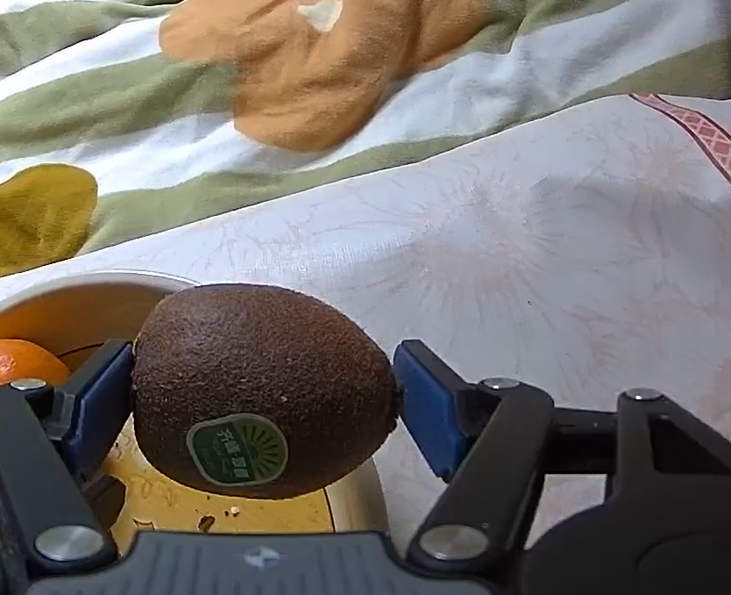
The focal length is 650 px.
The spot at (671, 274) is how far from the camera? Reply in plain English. Roughly 0.222 m.
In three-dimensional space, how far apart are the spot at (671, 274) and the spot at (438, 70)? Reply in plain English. About 0.322 m apart.
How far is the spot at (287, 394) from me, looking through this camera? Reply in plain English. Approximately 0.119 m.
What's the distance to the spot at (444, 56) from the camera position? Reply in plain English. The camera is 0.494 m from the spot at (444, 56).
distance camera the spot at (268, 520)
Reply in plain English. Somewhere near 0.209 m.
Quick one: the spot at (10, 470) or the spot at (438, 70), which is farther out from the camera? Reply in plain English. The spot at (438, 70), it's more distant.
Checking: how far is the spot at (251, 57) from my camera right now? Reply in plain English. Somewhere near 0.495 m.
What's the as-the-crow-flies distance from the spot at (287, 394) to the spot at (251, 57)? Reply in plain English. Close to 0.437 m.
